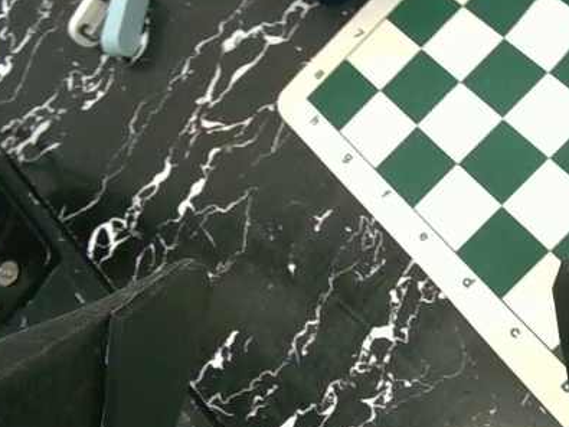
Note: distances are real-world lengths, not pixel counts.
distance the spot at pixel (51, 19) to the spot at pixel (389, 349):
42.1 cm
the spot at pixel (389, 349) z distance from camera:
34.6 cm
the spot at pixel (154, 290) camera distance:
12.8 cm
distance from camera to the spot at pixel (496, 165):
33.8 cm
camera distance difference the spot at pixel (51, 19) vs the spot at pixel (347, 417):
22.9 cm
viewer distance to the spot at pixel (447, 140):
35.8 cm
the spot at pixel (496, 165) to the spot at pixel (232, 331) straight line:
19.1 cm
